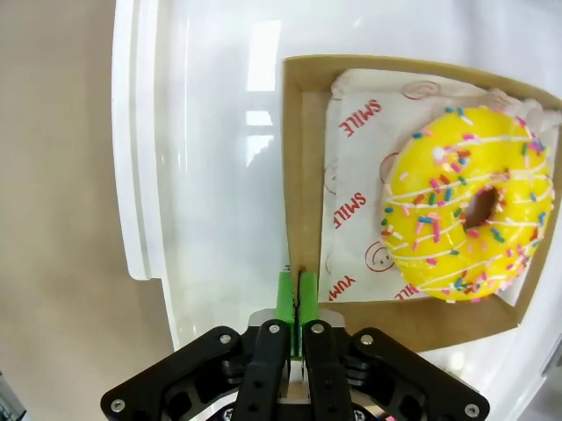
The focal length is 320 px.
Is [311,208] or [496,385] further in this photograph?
[496,385]

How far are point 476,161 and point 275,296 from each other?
0.386 feet

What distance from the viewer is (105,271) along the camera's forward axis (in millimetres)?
173

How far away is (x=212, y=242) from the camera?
15.7cm

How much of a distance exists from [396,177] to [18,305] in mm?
279

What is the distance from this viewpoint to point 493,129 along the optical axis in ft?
0.362

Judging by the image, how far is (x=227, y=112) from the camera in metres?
0.136

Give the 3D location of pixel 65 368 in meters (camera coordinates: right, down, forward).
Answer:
(-0.185, 0.129, 0.207)

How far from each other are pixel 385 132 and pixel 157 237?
113mm

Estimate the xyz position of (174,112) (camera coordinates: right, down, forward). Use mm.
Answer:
(-48, -47, 133)

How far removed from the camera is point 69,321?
0.188 m

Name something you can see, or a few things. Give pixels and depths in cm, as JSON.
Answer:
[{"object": "yellow sprinkled donut", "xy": [465, 206], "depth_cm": 11.9}, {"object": "cardboard tray", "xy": [303, 158], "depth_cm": 14.2}]

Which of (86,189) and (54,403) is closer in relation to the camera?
(86,189)

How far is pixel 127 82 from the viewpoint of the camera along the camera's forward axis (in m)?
0.113

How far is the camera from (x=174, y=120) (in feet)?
0.439

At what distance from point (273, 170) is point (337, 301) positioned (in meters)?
0.077

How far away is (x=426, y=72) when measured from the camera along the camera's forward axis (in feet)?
0.372

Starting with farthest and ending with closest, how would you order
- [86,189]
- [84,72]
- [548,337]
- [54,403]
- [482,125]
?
[54,403] > [548,337] > [86,189] > [84,72] > [482,125]
